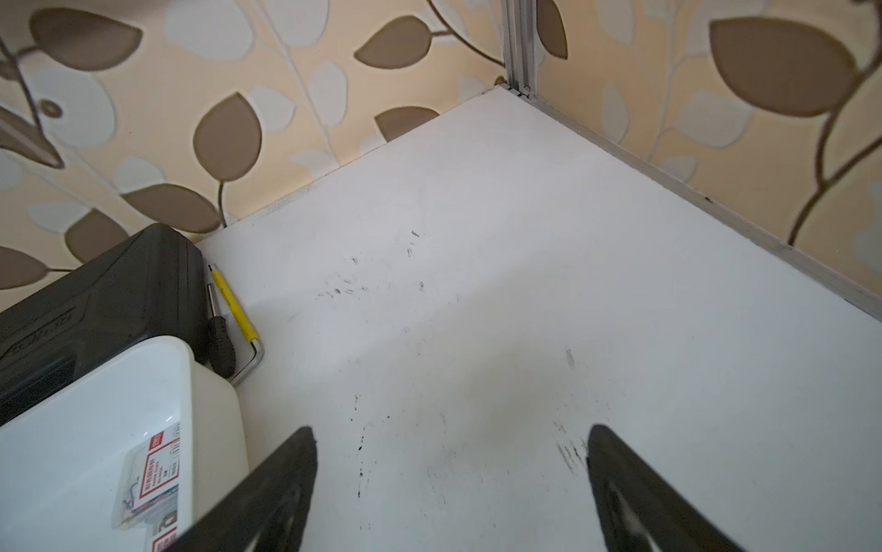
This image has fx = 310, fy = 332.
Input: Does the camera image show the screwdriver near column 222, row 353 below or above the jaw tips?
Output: Above.
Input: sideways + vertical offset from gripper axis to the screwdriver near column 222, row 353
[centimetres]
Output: Left 21.9 centimetres, down 11.0 centimetres.
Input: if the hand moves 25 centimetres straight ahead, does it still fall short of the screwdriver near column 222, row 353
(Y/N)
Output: N.
